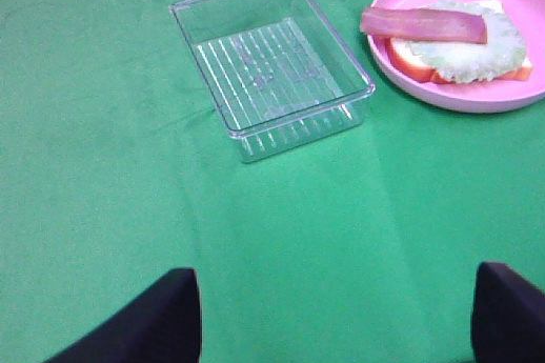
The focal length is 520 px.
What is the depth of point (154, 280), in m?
0.39
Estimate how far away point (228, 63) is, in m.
0.53
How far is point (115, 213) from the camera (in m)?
0.42
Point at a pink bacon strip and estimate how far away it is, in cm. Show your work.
Position in the image: (422, 24)
Edges: (361, 21), (485, 27)
Span in pixels = √((485 − 361)² + (27 − 21)²) = 124 px
Physical span ≈ 12.3 cm
Depth = focal length × physical span / span in pixels = 520 × 12.3 / 124 = 51.6 cm
